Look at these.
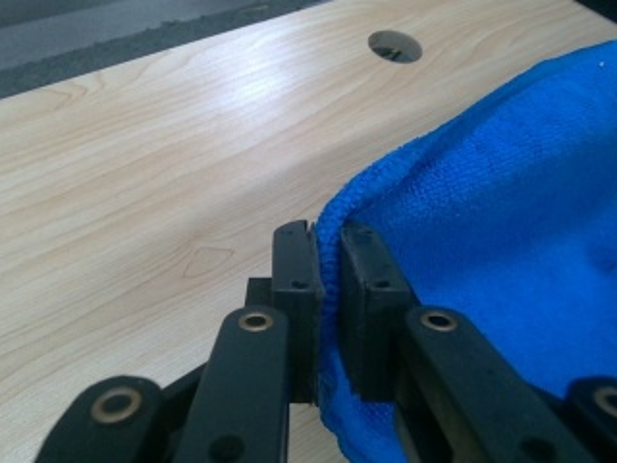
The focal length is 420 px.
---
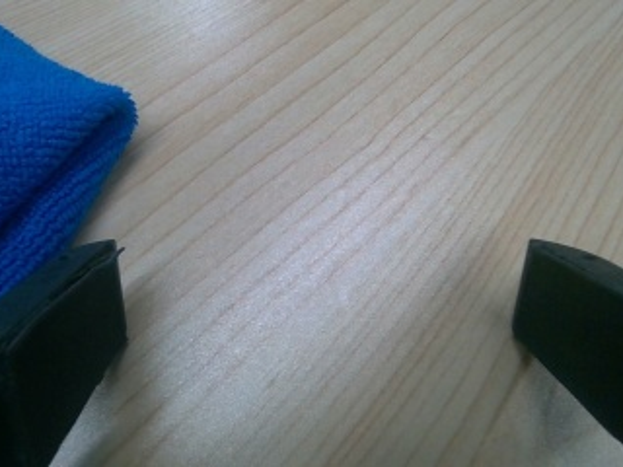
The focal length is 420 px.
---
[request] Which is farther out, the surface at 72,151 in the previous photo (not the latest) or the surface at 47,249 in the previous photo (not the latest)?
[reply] Between the surface at 72,151 in the previous photo (not the latest) and the surface at 47,249 in the previous photo (not the latest), the greater distance from the camera belongs to the surface at 72,151 in the previous photo (not the latest).
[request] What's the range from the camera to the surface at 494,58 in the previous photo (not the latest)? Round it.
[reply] The camera is separated from the surface at 494,58 in the previous photo (not the latest) by 39 centimetres.
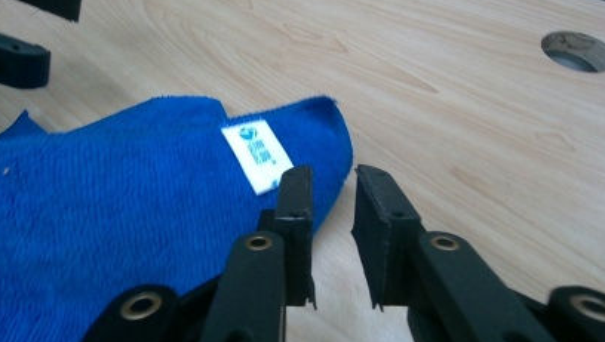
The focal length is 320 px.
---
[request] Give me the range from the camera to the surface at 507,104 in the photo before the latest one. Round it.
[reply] The surface at 507,104 in the photo before the latest one appears at a camera distance of 13 centimetres.
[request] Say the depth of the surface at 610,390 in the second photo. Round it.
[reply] The surface at 610,390 in the second photo sits 7 centimetres from the camera.
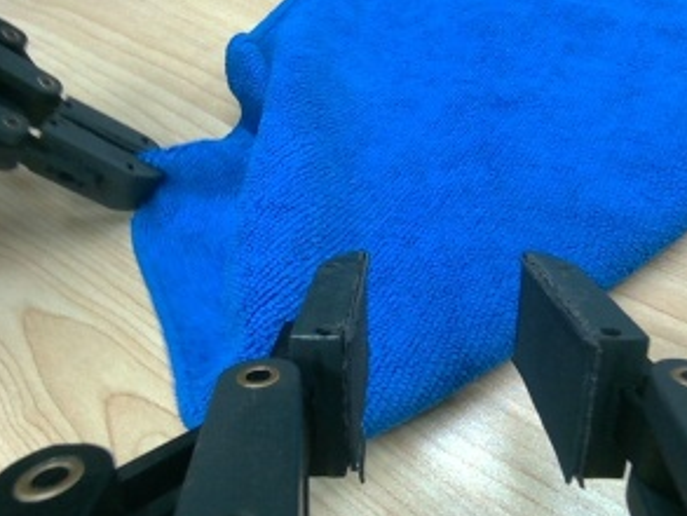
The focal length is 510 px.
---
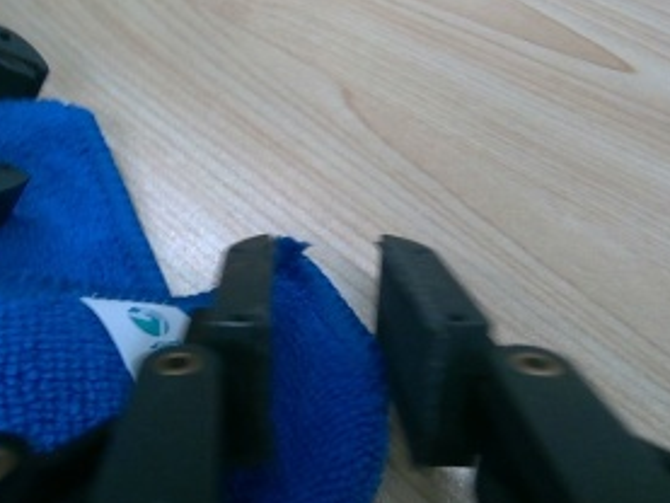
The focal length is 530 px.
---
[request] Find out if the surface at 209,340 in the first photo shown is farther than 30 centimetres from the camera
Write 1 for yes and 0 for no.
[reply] 0
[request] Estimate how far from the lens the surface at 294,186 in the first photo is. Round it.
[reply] The depth of the surface at 294,186 in the first photo is 27 centimetres.
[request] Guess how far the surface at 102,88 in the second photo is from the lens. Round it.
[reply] The distance between the lens and the surface at 102,88 in the second photo is 10 centimetres.
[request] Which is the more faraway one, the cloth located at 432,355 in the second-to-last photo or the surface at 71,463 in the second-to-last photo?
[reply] In terms of distance to the camera, between the cloth located at 432,355 in the second-to-last photo and the surface at 71,463 in the second-to-last photo the larger belongs to the cloth located at 432,355 in the second-to-last photo.
